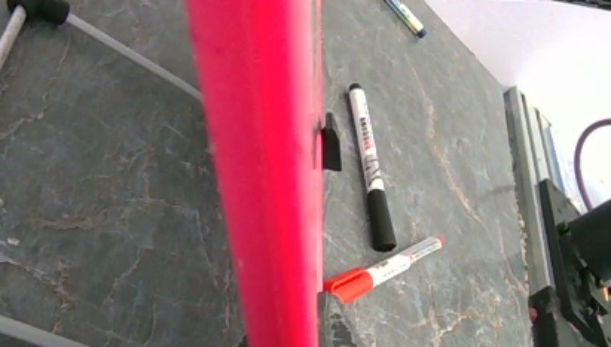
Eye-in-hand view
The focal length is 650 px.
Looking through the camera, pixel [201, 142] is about thirty-one centimetres away.
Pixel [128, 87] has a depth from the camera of twenty-nine centimetres.
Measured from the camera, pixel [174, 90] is thirty-two centimetres away.
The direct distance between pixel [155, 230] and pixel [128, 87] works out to seven centimetres.
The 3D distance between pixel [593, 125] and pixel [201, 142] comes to sixty-two centimetres.
